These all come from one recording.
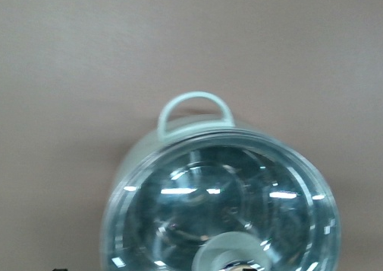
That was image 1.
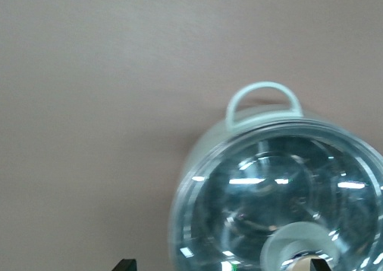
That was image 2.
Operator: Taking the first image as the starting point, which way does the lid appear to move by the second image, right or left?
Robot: Right.
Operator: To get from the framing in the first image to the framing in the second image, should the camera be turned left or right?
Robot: Left.
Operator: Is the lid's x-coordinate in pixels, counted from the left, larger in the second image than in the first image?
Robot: Yes.
